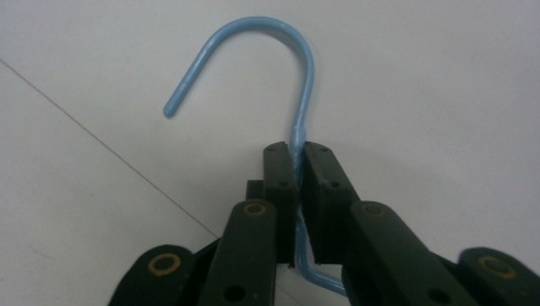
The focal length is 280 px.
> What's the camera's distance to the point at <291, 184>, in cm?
7.5
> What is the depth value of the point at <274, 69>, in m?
0.117
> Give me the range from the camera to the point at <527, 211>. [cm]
10.7
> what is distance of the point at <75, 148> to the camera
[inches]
4.5
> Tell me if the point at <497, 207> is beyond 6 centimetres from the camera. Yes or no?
yes
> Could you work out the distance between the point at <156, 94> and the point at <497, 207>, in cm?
14.5
